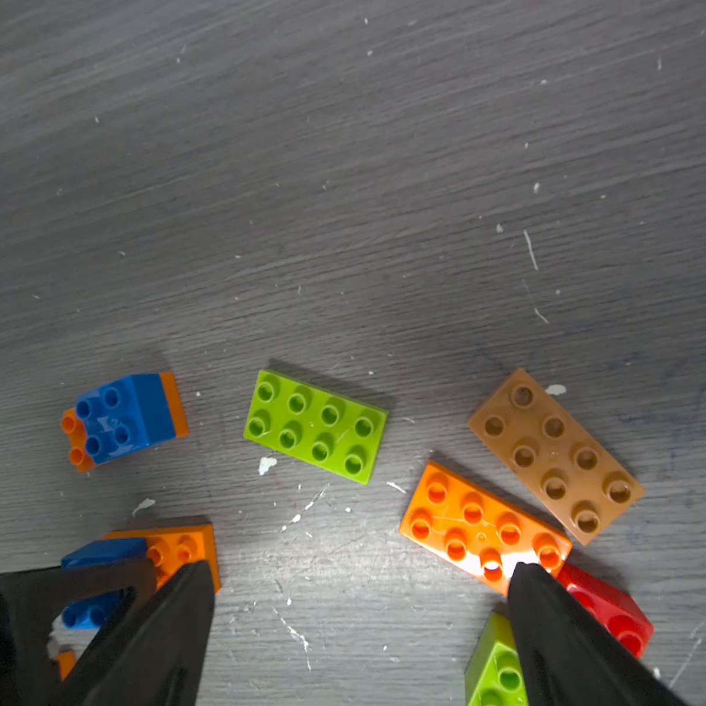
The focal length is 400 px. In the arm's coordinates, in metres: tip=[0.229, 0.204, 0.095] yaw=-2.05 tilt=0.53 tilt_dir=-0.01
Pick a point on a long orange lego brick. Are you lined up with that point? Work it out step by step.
Long orange lego brick: at (555, 457)
Spot straight below the gripper: (420, 482)
Offset right in the image ≈ 0.053 m
Offset up in the image ≈ 0.014 m
Image right, in the arm's axes = (cos(yaw), sin(yaw)) = (cos(-2.05), sin(-2.05)) = (-0.461, -0.887)
Image up, in the arm's axes = (-sin(yaw), cos(yaw)) = (0.887, -0.461)
Move = offset right × image right + offset up × image up = 0.053 × (-0.461, -0.887) + 0.014 × (0.887, -0.461) = (-0.012, -0.053) m
New position = tip + move = (0.229, 0.204) + (-0.012, -0.053) = (0.217, 0.151) m
Distance to move = √((-0.012)² + (-0.053)²) = 0.054 m
Lined up (within 0.02 m)? 0.054 ≥ 0.02, so no
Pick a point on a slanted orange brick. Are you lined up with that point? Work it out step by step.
Slanted orange brick: at (457, 520)
Spot straight below the gripper: (420, 482)
Offset right in the image ≈ 0.016 m
Offset up in the image ≈ -0.013 m
Image right, in the arm's axes = (cos(yaw), sin(yaw)) = (cos(-2.05), sin(-2.05)) = (-0.461, -0.887)
Image up, in the arm's axes = (-sin(yaw), cos(yaw)) = (0.887, -0.461)
Move = offset right × image right + offset up × image up = 0.016 × (-0.461, -0.887) + (-0.013) × (0.887, -0.461) = (-0.019, -0.008) m
New position = tip + move = (0.229, 0.204) + (-0.019, -0.008) = (0.210, 0.196) m
Distance to move = √((-0.019)² + (-0.008)²) = 0.021 m
Lined up (within 0.02 m)? 0.021 ≥ 0.02, so no
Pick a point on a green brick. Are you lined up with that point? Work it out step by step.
Green brick: at (308, 422)
Spot straight below the gripper: (420, 482)
Offset right in the image ≈ -0.050 m
Offset up in the image ≈ 0.022 m
Image right, in the arm's axes = (cos(yaw), sin(yaw)) = (cos(-2.05), sin(-2.05)) = (-0.461, -0.887)
Image up, in the arm's axes = (-sin(yaw), cos(yaw)) = (0.887, -0.461)
Move = offset right × image right + offset up × image up = -0.050 × (-0.461, -0.887) + 0.022 × (0.887, -0.461) = (0.043, 0.034) m
New position = tip + move = (0.229, 0.204) + (0.043, 0.034) = (0.272, 0.238) m
Distance to move = √(0.043² + 0.034²) = 0.055 m
Lined up (within 0.02 m)? 0.055 ≥ 0.02, so no
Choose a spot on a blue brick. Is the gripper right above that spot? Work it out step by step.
Blue brick: at (124, 415)
Spot straight below the gripper: (420, 482)
Offset right in the image ≈ -0.131 m
Offset up in the image ≈ 0.024 m
Image right, in the arm's axes = (cos(yaw), sin(yaw)) = (cos(-2.05), sin(-2.05)) = (-0.461, -0.887)
Image up, in the arm's axes = (-sin(yaw), cos(yaw)) = (0.887, -0.461)
Move = offset right × image right + offset up × image up = -0.131 × (-0.461, -0.887) + 0.024 × (0.887, -0.461) = (0.082, 0.105) m
New position = tip + move = (0.229, 0.204) + (0.082, 0.105) = (0.311, 0.309) m
Distance to move = √(0.082² + 0.105²) = 0.133 m
Lined up (within 0.02 m)? 0.133 ≥ 0.02, so no
